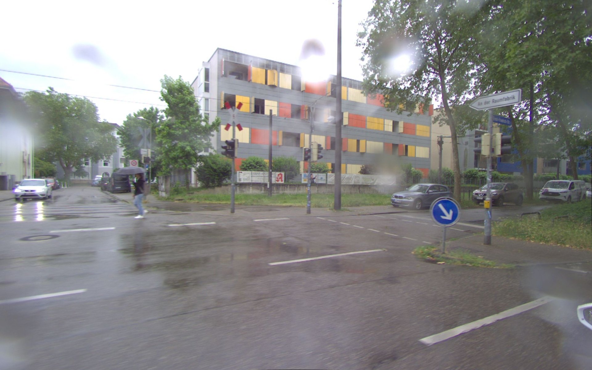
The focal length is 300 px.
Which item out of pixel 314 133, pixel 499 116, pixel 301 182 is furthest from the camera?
pixel 314 133

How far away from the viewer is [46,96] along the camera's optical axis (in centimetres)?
6828

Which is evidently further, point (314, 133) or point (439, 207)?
point (314, 133)

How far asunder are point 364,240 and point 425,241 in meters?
1.49

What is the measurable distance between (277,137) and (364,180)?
30.8 feet

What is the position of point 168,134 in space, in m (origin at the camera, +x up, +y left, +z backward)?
(3.72, 9.65, -22.54)

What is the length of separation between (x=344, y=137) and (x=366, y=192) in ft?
25.1

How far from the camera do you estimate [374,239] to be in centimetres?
772

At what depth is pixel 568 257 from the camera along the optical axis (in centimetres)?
706

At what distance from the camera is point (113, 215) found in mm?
10762

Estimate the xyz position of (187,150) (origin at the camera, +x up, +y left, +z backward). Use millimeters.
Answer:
(2491, 7953, -21709)

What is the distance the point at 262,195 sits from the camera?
2224cm

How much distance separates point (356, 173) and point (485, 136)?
808 inches

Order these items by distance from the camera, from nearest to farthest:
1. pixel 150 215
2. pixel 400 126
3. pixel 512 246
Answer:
1. pixel 512 246
2. pixel 150 215
3. pixel 400 126

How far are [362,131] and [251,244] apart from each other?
58.4 feet

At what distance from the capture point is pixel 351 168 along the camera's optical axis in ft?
114

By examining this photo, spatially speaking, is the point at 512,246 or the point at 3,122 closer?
the point at 512,246

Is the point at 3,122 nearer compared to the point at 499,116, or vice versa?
the point at 499,116

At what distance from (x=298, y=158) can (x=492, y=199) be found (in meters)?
25.0

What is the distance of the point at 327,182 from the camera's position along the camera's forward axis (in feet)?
89.8

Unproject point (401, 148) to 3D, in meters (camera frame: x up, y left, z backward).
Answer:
(4.72, -13.03, -38.22)

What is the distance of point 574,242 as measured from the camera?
8.50 m

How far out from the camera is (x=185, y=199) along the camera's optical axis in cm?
1955
